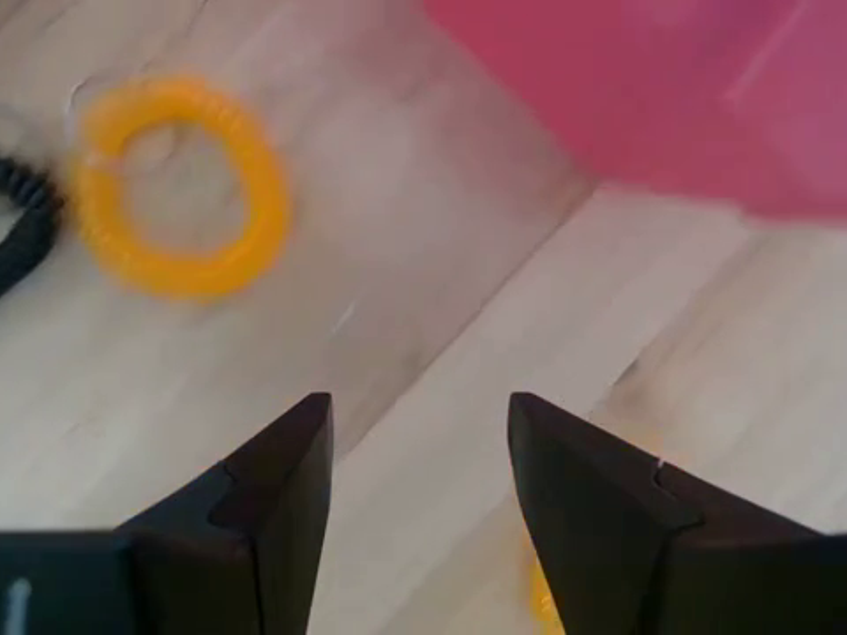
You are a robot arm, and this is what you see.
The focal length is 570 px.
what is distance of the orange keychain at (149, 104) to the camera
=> around 13.6cm
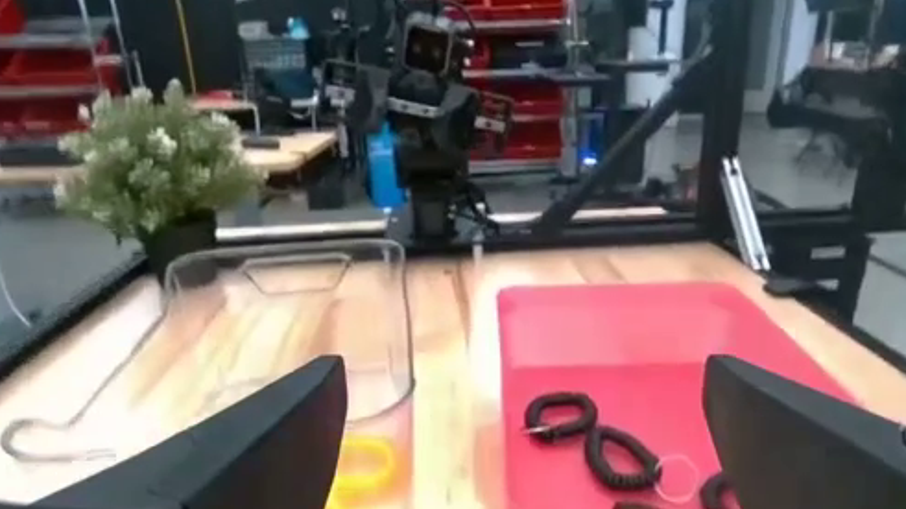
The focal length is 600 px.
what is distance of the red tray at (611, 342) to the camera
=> around 48.3cm
